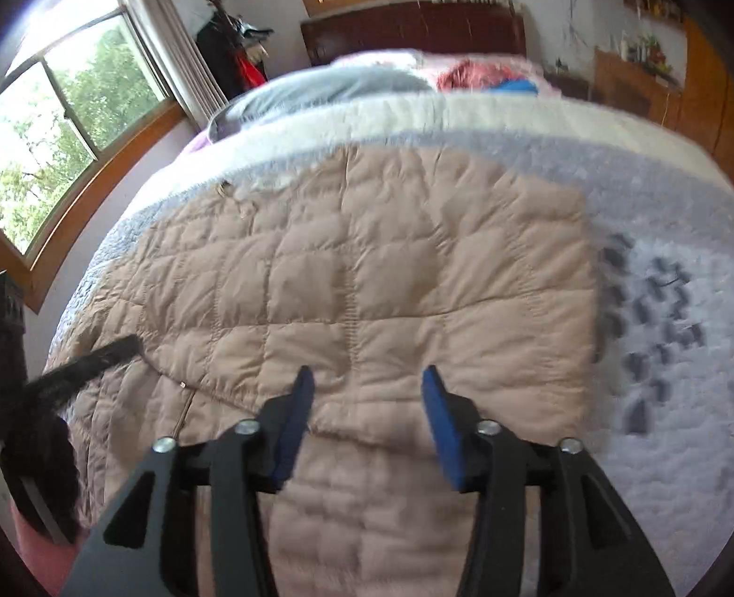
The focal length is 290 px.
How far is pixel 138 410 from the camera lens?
180 millimetres

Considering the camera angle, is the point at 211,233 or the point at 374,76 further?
the point at 374,76

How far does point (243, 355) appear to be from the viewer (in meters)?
0.19

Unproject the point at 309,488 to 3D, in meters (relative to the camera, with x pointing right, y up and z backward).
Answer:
(-0.031, -0.101, -0.128)

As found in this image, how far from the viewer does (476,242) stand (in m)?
0.18

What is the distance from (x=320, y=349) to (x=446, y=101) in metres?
0.43

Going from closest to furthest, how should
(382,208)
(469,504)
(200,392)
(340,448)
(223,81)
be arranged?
(469,504) < (340,448) < (200,392) < (382,208) < (223,81)

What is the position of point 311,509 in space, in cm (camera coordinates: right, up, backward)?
(-3.0, -11.2, -12.1)

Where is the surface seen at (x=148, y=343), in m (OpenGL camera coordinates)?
(-0.212, -0.042, -0.219)

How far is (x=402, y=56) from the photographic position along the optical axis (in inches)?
57.93

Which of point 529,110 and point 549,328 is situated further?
point 529,110

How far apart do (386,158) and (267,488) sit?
28.0 cm

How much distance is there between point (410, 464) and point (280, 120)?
609 mm

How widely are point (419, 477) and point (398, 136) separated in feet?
1.17

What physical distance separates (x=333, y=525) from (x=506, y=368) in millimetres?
122

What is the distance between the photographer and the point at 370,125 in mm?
364

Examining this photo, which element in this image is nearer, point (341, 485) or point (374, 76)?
point (341, 485)

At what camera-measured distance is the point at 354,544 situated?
0.11 m

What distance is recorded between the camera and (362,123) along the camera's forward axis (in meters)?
0.38

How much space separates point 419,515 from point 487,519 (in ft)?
0.29

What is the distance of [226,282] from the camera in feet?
0.76

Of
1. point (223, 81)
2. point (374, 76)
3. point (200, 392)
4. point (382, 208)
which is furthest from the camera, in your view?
point (223, 81)

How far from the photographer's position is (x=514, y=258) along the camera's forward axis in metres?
0.17
